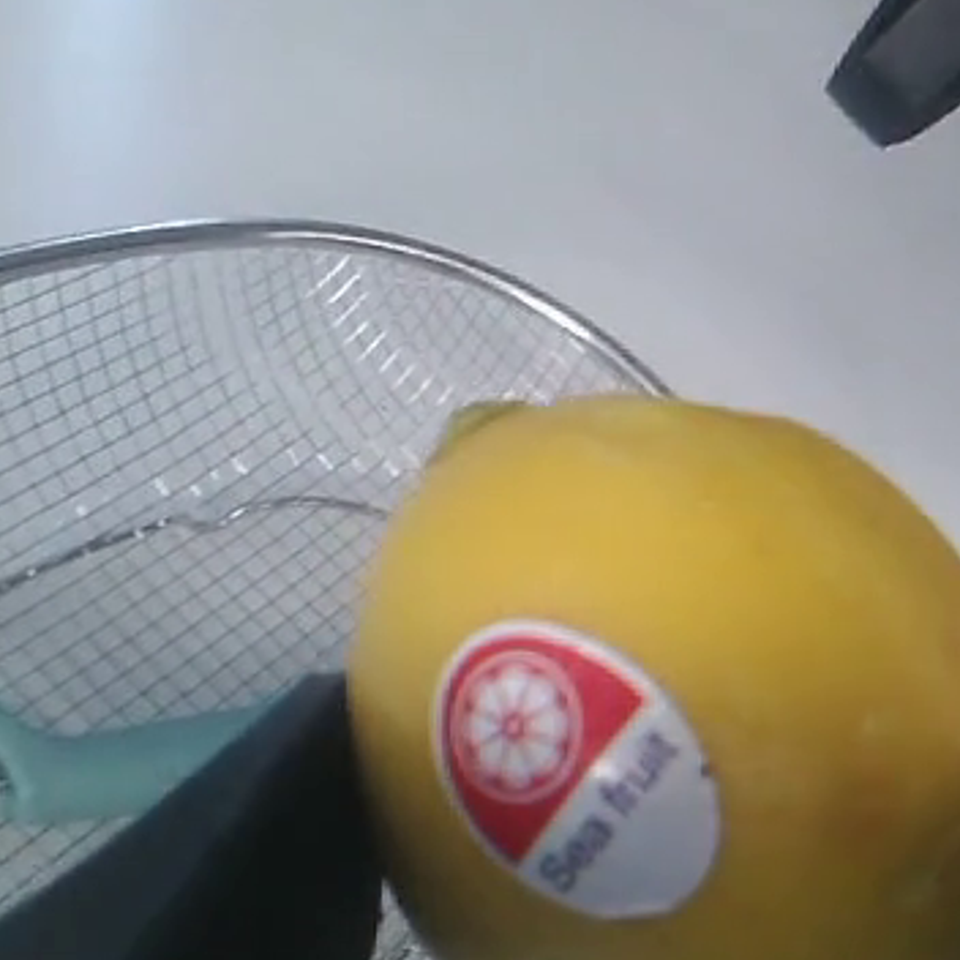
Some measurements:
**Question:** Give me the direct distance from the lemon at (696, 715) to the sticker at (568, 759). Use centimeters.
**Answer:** That's roughly 0.9 cm.

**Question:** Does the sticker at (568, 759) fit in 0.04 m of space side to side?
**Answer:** yes

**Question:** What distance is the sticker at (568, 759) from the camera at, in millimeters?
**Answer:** About 92 mm.

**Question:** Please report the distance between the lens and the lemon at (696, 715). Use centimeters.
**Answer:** It's about 9.2 cm away.

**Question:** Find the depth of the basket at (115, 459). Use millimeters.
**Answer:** Looks like 349 mm.

